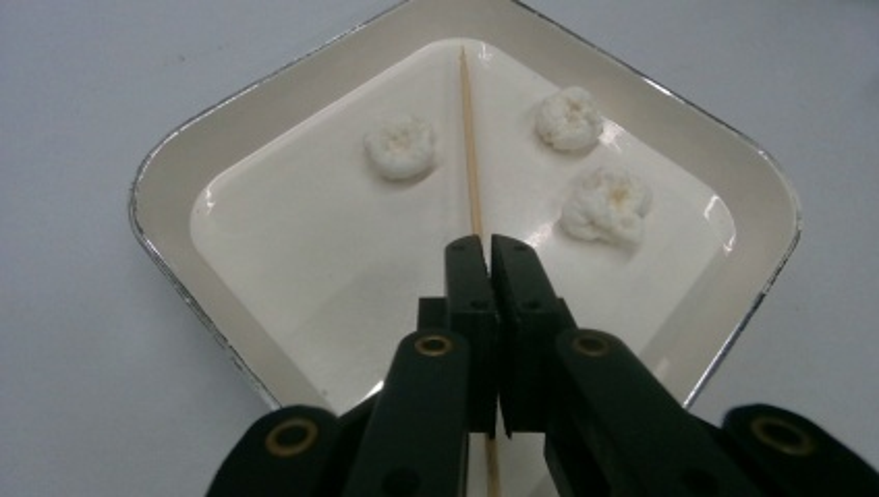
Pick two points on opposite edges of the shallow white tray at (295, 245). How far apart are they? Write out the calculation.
Actual size ≈ 18.6 cm
Edge pixels: (131, 210), (794, 198)
Size in pixels = √((794 − 131)² + (210 − 198)²) = 663 px
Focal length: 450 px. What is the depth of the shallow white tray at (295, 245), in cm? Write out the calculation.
Depth = focal length × actual size / size in pixels = 450 × 18.6 / 663 = 12.6 cm
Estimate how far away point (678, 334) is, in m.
0.125
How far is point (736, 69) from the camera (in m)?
0.185
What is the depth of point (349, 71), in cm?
16.1
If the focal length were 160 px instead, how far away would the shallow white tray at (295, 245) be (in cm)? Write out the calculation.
Depth = focal length × actual size / size in pixels = 160 × 18.6 / 663 = 4.5 cm
